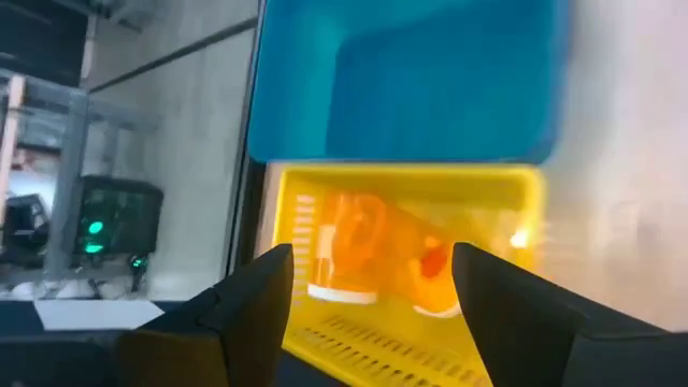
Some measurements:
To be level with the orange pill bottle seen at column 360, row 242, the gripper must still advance 0.088m.
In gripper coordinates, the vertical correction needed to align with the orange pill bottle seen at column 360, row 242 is 0.040m down.
